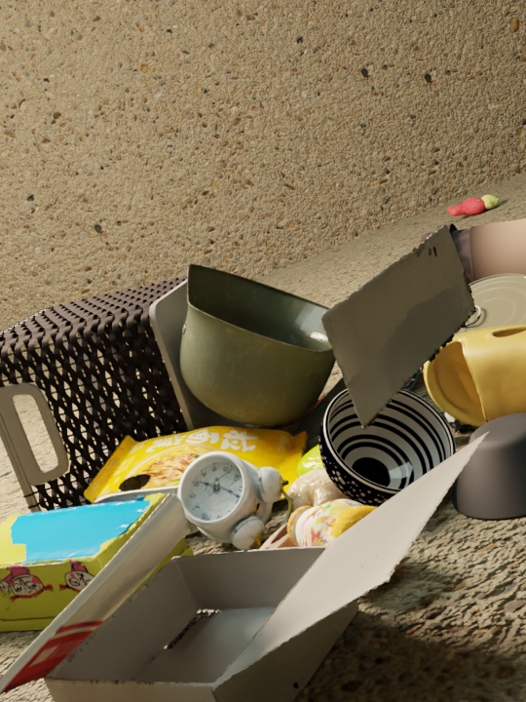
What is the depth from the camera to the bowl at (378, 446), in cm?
80.3
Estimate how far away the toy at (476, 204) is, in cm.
239.0
